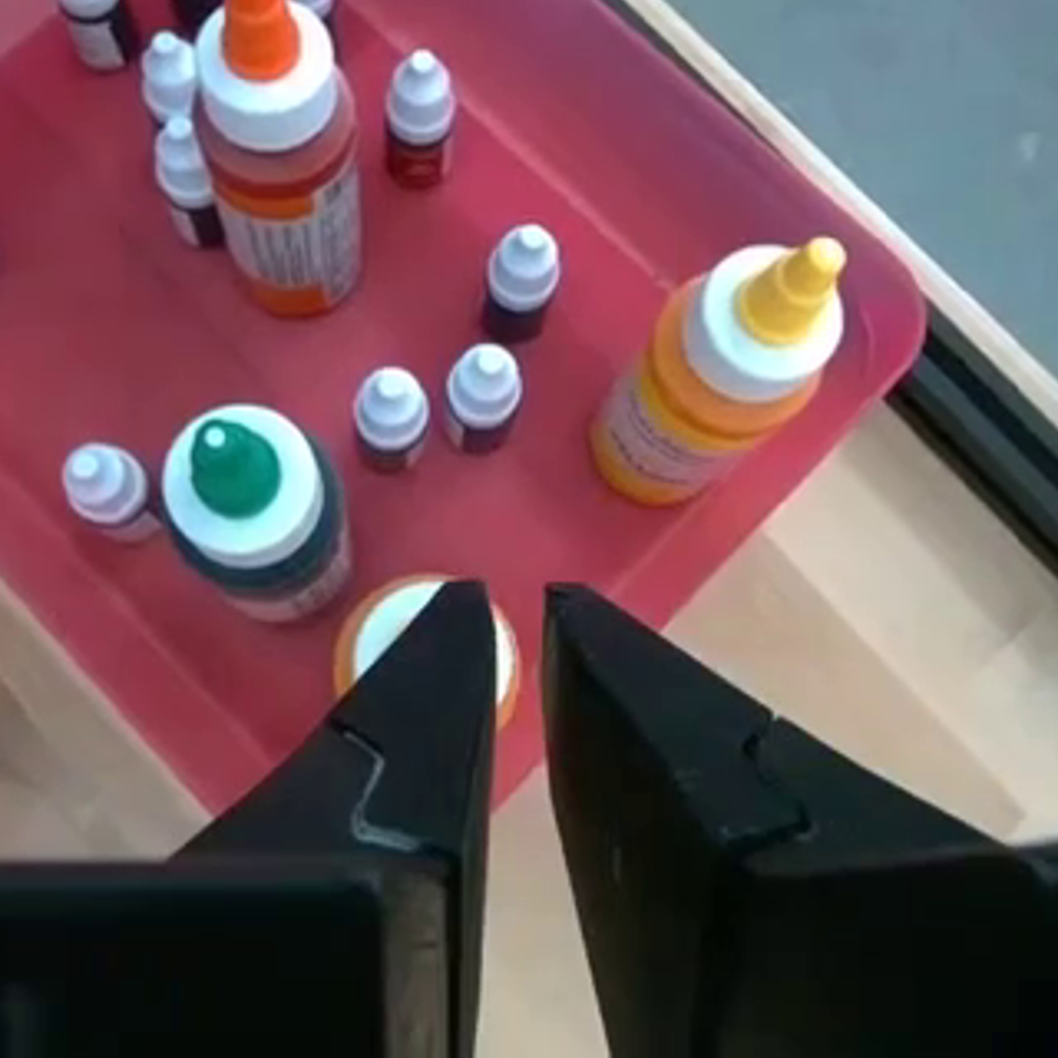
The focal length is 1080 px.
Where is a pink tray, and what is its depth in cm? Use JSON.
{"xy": [117, 335], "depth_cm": 29.6}
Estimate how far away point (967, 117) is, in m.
1.32
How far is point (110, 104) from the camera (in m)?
0.31
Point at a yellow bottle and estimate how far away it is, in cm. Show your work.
Position in the image: (719, 381)
Edge pixels: (672, 299), (776, 428)
Size in the image = √((776 - 672)² + (428 - 299)²) = 166 px
Actual size ≈ 3.3 cm
Depth = focal length · actual size / size in the image = 1080 · 3.3 / 166 = 21.5 cm
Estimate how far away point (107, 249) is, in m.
0.30
